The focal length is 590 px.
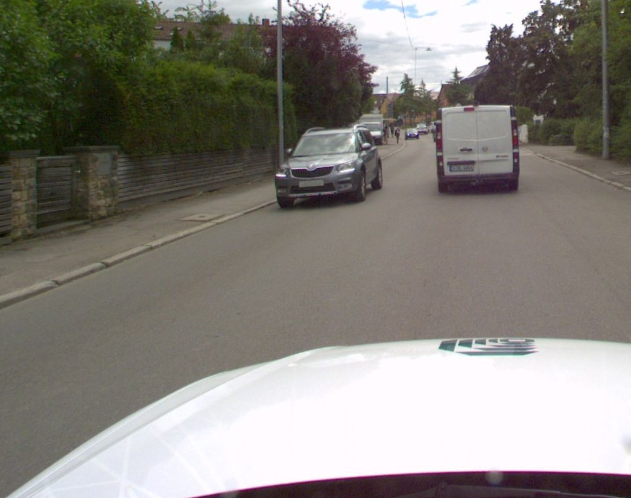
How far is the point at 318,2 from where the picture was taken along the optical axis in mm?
23329

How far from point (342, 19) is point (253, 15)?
16.0 meters

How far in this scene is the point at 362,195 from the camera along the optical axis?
1301 centimetres

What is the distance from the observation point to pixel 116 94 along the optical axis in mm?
11763

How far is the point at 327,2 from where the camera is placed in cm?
2342

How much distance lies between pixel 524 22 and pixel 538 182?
30943mm

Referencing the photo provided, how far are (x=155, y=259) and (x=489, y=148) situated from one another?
267 inches

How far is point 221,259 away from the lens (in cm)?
783

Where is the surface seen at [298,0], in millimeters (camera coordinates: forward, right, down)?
(24013, -757, -10087)

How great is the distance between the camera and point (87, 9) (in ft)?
36.5

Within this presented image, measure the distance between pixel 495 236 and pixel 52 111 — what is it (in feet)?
26.2

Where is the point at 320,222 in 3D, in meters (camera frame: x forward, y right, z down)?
(9.99, 0.14, -0.43)

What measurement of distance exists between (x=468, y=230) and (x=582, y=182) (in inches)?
296

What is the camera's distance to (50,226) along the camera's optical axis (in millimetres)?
10632

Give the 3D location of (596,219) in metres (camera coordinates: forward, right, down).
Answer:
(8.32, 4.24, -0.32)

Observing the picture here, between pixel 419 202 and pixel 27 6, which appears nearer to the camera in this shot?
pixel 27 6

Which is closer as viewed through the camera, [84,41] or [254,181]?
[84,41]

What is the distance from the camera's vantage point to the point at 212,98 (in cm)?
1528

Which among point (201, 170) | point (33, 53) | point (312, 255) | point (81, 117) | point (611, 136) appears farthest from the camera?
point (611, 136)

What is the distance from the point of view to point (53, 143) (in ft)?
41.4

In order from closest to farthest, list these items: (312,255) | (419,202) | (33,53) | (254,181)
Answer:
1. (312,255)
2. (33,53)
3. (419,202)
4. (254,181)

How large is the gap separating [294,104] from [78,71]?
1396cm
